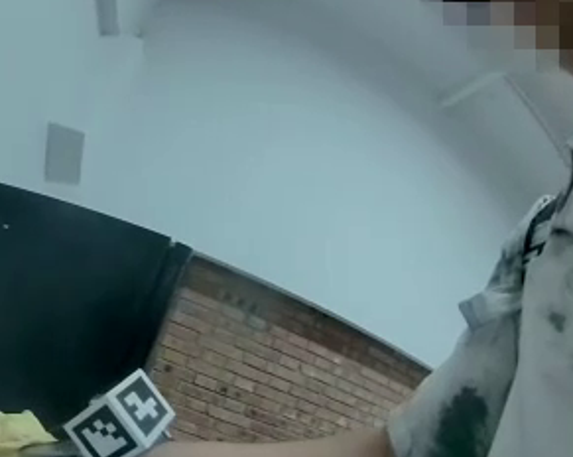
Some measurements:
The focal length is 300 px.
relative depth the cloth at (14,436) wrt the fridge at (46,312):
-16.4cm
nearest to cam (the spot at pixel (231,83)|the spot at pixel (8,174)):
the spot at pixel (8,174)
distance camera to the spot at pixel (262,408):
132.5cm
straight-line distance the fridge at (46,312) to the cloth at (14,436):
21.3cm
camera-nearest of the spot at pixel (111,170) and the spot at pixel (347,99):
the spot at pixel (111,170)
